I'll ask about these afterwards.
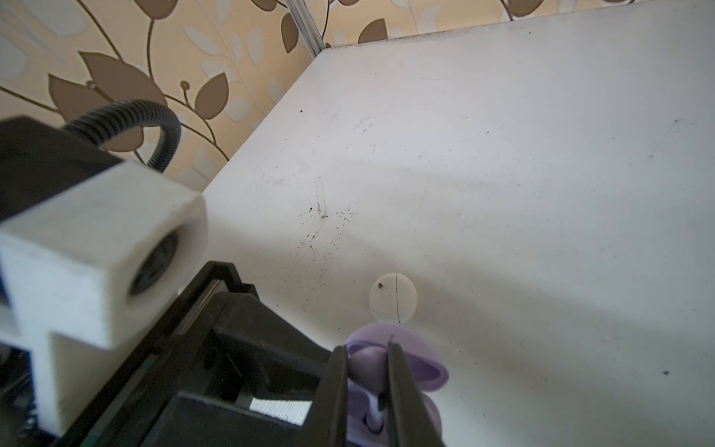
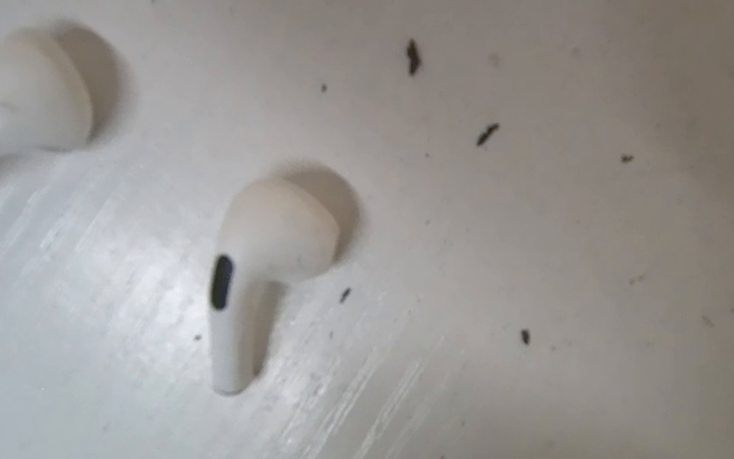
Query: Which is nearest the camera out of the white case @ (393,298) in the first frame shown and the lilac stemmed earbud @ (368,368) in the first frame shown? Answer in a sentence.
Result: Of the two, the white case @ (393,298) in the first frame shown and the lilac stemmed earbud @ (368,368) in the first frame shown, the one nearest the camera is the lilac stemmed earbud.
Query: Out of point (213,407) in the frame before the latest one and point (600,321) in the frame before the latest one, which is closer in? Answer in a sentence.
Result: Looking at point (213,407) in the frame before the latest one and point (600,321) in the frame before the latest one, the camera sits closer to point (213,407) in the frame before the latest one.
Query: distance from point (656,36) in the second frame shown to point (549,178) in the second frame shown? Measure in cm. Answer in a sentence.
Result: The distance separating point (656,36) in the second frame shown and point (549,178) in the second frame shown is roughly 2.7 cm.
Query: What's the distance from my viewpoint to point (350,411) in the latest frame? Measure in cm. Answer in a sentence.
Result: Relative to the camera, point (350,411) in the latest frame sits at a depth of 9.4 cm.
